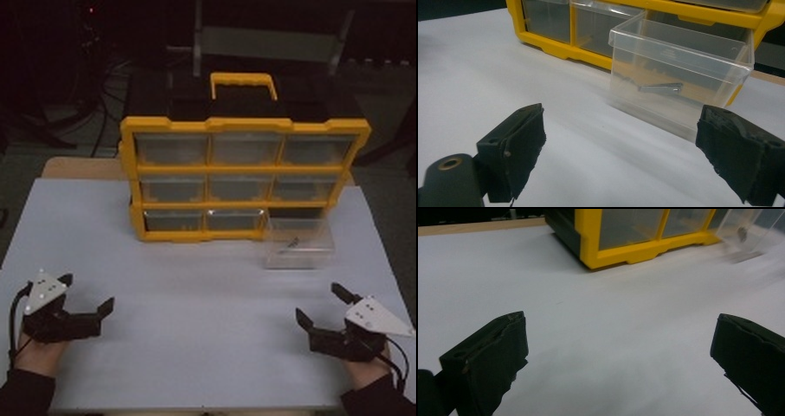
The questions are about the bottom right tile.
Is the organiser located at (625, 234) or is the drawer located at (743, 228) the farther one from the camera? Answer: the drawer
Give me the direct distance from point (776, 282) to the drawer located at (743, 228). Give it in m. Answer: 0.101 m
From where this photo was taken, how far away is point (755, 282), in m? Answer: 0.291 m
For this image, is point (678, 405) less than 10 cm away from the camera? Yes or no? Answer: no
